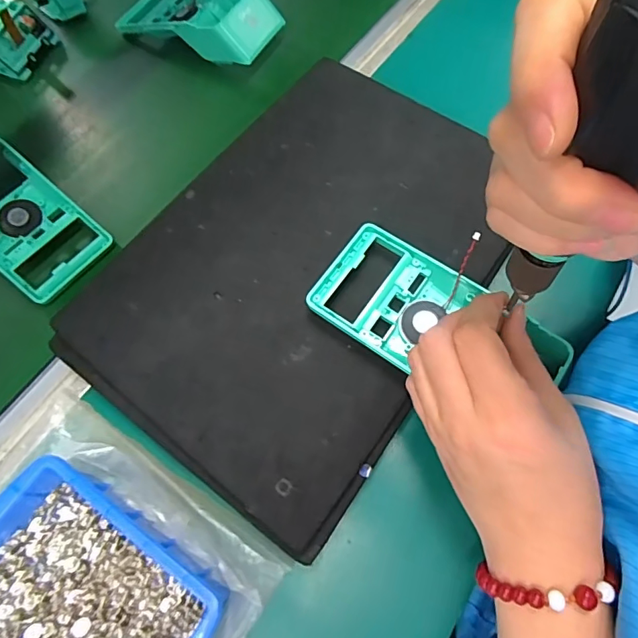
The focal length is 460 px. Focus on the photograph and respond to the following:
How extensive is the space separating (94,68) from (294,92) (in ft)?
0.869

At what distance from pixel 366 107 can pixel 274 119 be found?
0.280 feet

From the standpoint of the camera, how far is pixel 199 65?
19.35 inches

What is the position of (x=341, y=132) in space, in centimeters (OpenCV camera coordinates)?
(2.1, -16.9, 40.6)

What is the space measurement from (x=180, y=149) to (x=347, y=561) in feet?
1.351

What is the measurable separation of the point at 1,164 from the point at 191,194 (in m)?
0.206

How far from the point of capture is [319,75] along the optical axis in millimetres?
422

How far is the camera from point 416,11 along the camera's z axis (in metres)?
0.494

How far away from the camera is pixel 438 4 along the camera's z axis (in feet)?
1.617

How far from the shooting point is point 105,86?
1.685 feet

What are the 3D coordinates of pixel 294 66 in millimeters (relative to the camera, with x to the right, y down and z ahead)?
(-26, -273, 480)

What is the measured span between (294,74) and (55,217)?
27.6 centimetres

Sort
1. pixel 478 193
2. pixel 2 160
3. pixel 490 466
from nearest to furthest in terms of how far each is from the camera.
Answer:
pixel 490 466
pixel 478 193
pixel 2 160

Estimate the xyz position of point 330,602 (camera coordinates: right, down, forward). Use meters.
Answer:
(0.010, 0.210, 0.368)

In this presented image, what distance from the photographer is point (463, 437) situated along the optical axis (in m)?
0.221

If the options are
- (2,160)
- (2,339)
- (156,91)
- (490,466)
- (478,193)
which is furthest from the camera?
(156,91)

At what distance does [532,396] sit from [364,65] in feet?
1.301

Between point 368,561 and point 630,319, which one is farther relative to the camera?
point 368,561

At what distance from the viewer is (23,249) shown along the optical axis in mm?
407

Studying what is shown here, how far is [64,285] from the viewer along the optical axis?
0.402m

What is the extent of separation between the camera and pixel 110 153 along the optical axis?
48.8cm

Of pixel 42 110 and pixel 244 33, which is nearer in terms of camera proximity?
pixel 244 33
